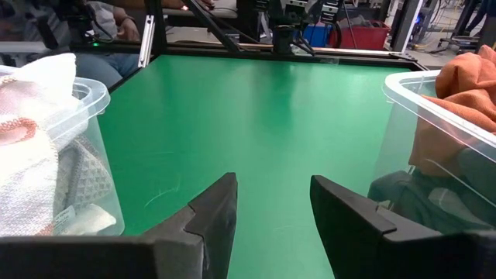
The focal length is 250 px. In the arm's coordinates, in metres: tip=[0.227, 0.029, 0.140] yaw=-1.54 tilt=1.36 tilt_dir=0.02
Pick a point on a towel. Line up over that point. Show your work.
Towel: at (466, 80)
Spot straight below the gripper: below the image
Gap right in the image ≈ 0.171 m
Gap up in the image ≈ 0.122 m
Image right, in the arm's axes = (cos(yaw), sin(yaw)) = (cos(-1.54), sin(-1.54)) = (0.031, -1.000)
Image up, in the arm's axes = (-sin(yaw), cos(yaw)) = (1.000, 0.031)
Move = gap right · image right + gap up · image up = 0.171 · (0.031, -1.000) + 0.122 · (1.000, 0.031) = (0.127, -0.167) m
Goal = tip + move = (0.227, 0.029) + (0.127, -0.167) = (0.354, -0.138) m
Length of the move = √(0.127² + (-0.167)²) = 0.210 m
Lined up before the move (within 0.02 m)? 0.210 ≥ 0.02, so no
